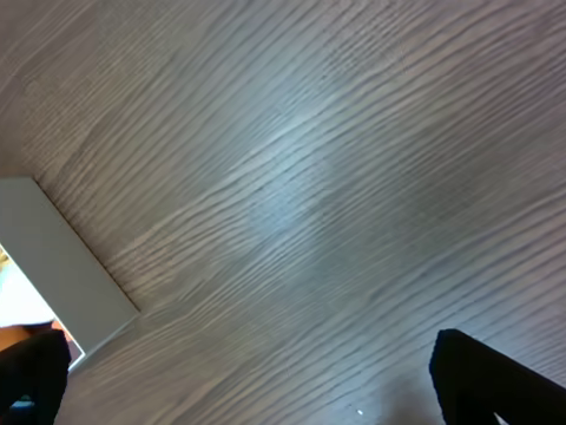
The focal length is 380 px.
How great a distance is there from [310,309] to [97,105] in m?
0.289

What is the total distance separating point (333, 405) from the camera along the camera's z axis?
37.1 cm

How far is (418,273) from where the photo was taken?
342 millimetres

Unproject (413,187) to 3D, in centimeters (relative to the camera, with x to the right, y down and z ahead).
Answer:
(10.8, -2.1, 33.3)

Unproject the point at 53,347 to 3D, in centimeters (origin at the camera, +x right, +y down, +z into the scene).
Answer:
(-5.4, 3.2, 8.5)

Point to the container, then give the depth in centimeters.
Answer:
(48, 253), 34.6 centimeters

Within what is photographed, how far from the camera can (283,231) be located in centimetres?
35.5

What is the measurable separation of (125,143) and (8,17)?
0.185m

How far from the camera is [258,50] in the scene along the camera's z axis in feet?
1.098

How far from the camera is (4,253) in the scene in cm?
34.1

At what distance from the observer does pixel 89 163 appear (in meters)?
0.375

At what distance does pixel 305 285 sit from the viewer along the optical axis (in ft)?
1.176

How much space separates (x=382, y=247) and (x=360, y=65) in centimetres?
15.5

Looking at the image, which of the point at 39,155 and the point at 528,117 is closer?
the point at 528,117

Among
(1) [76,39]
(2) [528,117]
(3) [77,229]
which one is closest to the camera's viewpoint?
(2) [528,117]

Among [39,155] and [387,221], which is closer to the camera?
[387,221]

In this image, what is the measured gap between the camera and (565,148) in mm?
312

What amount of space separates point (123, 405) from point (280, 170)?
1.032ft
